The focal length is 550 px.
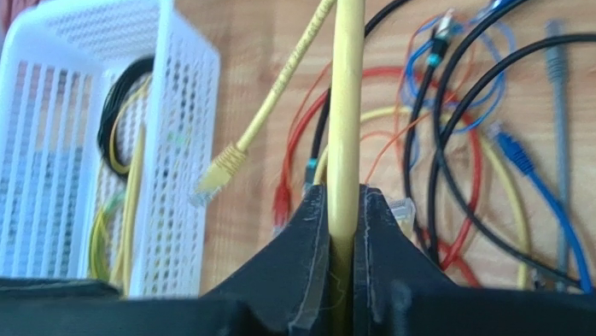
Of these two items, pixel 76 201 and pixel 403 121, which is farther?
pixel 76 201

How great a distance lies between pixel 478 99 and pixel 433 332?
386 millimetres

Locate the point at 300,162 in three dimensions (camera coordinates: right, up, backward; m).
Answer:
(0.004, 0.005, -0.485)

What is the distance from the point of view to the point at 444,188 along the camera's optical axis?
40.0cm

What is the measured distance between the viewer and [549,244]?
354 mm

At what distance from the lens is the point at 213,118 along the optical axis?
21.32 inches

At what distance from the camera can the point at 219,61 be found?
55.7 cm

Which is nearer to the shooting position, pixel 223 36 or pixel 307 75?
pixel 307 75

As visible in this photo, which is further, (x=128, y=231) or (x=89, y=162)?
(x=89, y=162)

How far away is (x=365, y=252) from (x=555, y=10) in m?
0.342

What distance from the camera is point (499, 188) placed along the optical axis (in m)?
0.377

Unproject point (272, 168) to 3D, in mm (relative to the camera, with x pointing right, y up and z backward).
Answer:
(-22, 0, -503)

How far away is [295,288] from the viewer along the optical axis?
3.19 inches

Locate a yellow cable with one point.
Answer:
(352, 61)

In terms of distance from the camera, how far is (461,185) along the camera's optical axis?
393mm

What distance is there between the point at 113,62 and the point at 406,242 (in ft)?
1.989

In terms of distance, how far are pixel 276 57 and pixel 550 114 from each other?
0.255 meters

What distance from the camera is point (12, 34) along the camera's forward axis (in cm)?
60.1
